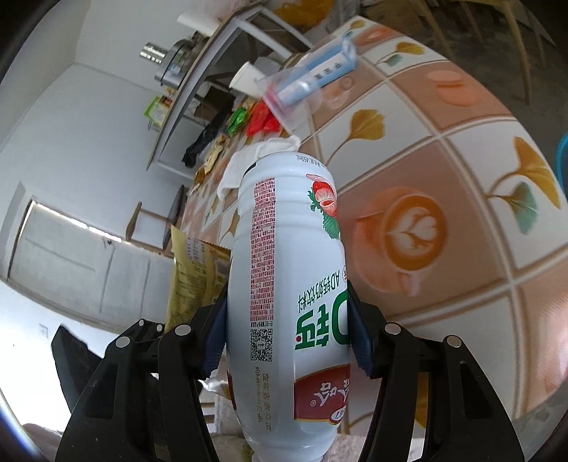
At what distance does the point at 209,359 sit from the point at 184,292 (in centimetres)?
10.6

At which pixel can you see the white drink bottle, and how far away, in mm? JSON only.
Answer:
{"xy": [284, 284], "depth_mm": 89}

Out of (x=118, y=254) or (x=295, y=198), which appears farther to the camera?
(x=118, y=254)

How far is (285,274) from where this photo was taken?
9.1cm

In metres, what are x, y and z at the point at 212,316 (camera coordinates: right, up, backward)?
(-0.035, -0.037, -0.089)

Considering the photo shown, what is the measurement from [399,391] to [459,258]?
0.228 ft

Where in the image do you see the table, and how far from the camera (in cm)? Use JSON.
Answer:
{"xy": [443, 170], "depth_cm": 10.0}

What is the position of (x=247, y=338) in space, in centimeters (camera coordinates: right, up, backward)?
(-1.8, -4.5, -8.6)

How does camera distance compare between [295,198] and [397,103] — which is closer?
[295,198]

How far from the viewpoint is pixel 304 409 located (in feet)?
0.23

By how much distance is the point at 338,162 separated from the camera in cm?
17.3

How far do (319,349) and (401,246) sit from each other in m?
0.07

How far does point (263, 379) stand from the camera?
76 millimetres

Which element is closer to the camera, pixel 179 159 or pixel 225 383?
pixel 225 383

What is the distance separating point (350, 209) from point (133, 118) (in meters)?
2.45

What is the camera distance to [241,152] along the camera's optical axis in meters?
0.33

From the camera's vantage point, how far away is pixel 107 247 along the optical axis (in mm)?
1525

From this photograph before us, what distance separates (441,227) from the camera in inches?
3.70

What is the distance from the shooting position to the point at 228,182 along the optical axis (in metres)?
0.32
